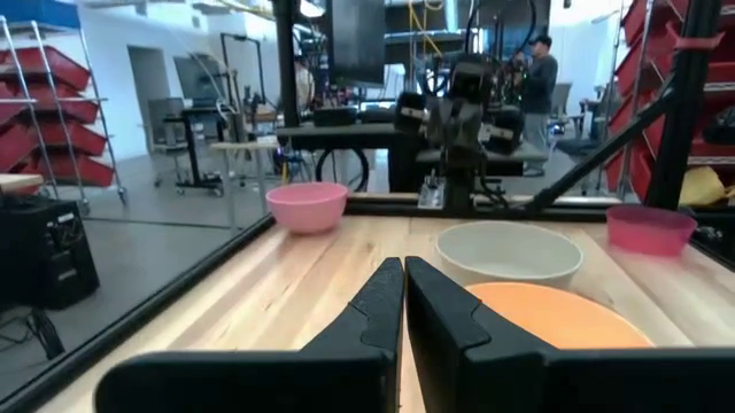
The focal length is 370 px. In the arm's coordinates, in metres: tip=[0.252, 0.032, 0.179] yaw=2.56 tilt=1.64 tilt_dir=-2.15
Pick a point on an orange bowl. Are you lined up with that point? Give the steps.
Orange bowl: pixel (567, 320)
Where the gripper would land if it went straight down: below the picture
Offset right in the picture ≈ 0.165 m
Offset up in the picture ≈ 0.197 m
Picture right, in the arm's axes = (cos(yaw), sin(yaw)) = (cos(2.56), sin(2.56)) = (-0.836, 0.549)
Picture up, in the arm's axes = (-sin(yaw), cos(yaw)) = (-0.549, -0.836)
Move = offset right · picture right + offset up · picture up = 0.165 · (-0.836, 0.549) + 0.197 · (-0.549, -0.836) = (-0.246, -0.074) m
Target = tip + move = (0.252, 0.032) + (-0.246, -0.074) = (0.006, -0.042) m
Distance to move = √((-0.246)² + (-0.074)²) = 0.257 m
Lined up (within 0.02 m)? 0.257 ≥ 0.02, so no
